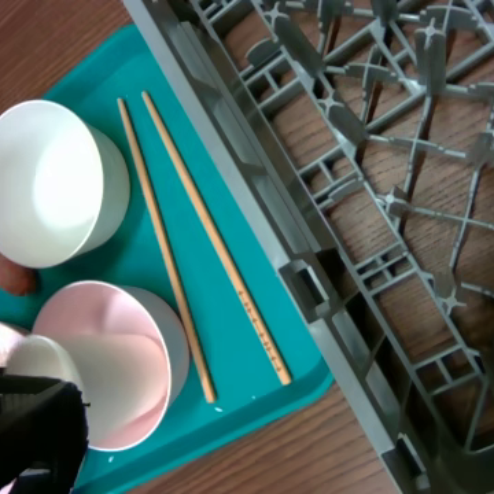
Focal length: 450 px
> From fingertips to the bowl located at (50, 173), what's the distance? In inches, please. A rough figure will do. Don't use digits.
thirteen inches
